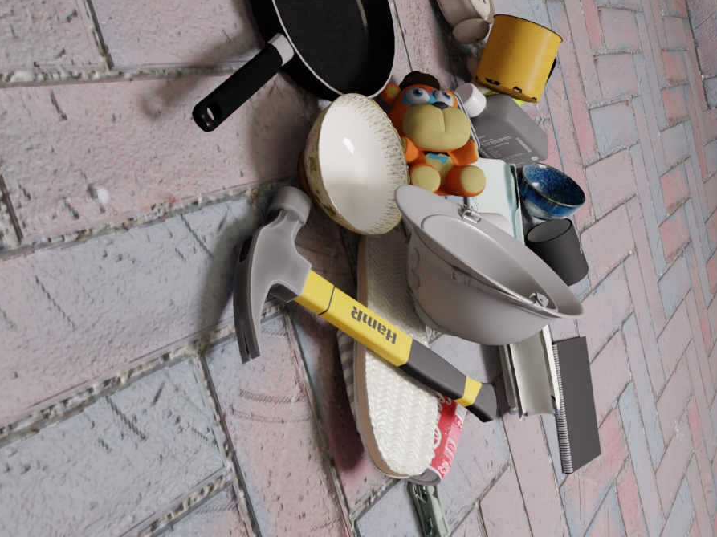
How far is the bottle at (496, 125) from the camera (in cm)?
104.2
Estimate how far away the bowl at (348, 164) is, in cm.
74.6
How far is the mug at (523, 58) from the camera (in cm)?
102.5
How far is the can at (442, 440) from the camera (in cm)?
81.1
